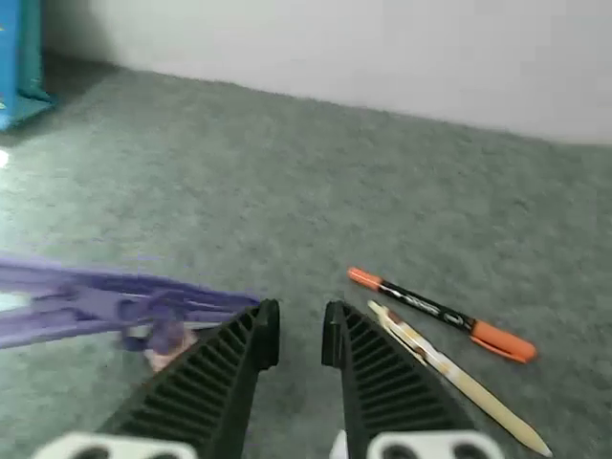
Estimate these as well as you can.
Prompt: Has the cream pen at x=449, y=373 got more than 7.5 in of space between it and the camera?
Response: Yes

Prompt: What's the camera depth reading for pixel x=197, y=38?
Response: 19.7 in

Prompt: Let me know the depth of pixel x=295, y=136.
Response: 17.3 in

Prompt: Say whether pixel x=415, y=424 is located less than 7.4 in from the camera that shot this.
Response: Yes

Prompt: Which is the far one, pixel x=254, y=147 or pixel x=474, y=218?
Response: Pixel x=254, y=147

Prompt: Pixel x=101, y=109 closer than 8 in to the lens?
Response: No

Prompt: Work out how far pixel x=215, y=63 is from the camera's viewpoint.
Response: 20.5 in

